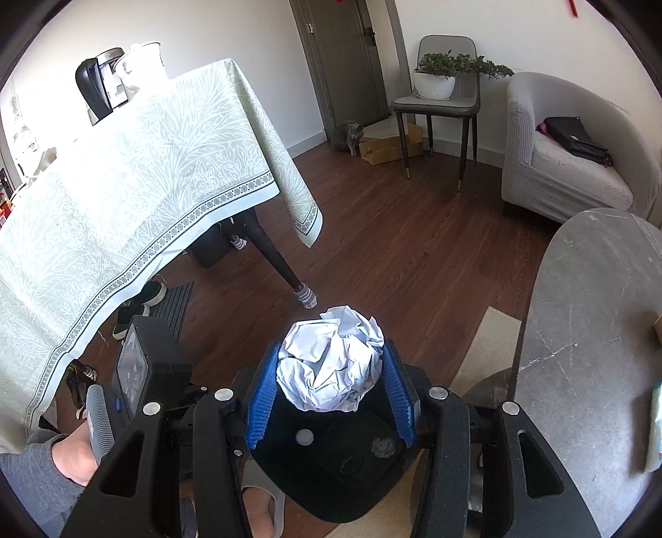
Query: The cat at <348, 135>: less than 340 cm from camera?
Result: Yes
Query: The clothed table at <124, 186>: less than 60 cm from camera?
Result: Yes
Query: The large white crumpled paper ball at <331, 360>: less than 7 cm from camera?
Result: No
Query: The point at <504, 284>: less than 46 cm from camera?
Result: No
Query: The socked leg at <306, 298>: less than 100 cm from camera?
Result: Yes
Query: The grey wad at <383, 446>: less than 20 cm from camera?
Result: No
